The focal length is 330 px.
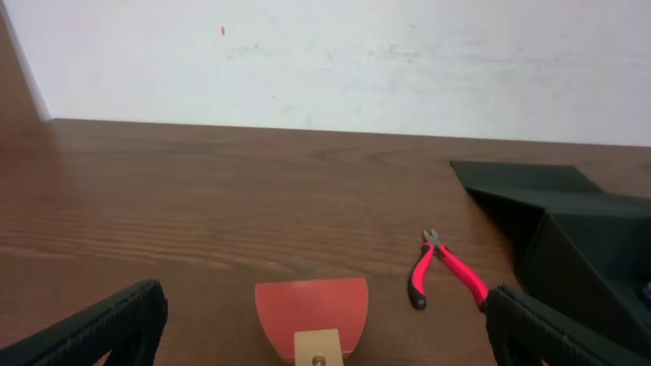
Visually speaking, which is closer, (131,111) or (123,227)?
(123,227)

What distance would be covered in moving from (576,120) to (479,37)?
0.23 m

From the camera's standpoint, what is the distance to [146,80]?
0.58m

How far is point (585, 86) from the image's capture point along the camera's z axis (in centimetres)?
53.8

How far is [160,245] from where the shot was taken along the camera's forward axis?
0.35 m

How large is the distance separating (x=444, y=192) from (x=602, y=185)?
24.1 cm

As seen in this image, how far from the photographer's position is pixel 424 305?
11.27 inches

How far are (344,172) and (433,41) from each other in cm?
25.5

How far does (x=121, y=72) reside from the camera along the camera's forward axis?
582 mm

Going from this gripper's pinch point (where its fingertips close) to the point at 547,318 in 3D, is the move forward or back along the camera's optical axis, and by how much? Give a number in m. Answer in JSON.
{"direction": "back", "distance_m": 0.023}

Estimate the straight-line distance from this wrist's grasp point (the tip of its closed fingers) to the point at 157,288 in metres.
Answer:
0.05

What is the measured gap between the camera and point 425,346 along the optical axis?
0.853 ft

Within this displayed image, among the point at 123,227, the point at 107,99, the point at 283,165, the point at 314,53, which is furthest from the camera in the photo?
the point at 107,99

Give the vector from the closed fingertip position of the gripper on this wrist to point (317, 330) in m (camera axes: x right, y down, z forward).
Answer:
(-0.007, 0.078, 0.154)

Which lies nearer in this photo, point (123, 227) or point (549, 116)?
point (123, 227)

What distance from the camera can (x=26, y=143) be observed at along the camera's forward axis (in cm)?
54.3

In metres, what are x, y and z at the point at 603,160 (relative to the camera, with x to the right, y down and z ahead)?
(0.457, -0.039, 0.542)

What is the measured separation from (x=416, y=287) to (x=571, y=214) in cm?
14.5

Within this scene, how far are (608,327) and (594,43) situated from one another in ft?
1.60

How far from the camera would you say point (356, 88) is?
0.57 m

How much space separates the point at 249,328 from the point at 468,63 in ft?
1.65

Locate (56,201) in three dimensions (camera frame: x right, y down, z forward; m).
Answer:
(-0.341, 0.023, 0.409)

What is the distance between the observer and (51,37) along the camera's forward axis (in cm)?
56.0

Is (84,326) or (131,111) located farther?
(131,111)

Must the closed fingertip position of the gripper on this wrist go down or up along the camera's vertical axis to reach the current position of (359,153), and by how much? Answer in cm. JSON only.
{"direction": "up", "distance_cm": 8.4}

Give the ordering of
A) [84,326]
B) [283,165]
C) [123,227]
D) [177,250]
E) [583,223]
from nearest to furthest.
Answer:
[84,326] → [583,223] → [177,250] → [123,227] → [283,165]

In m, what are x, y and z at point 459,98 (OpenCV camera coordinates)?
(0.223, -0.146, 0.562)
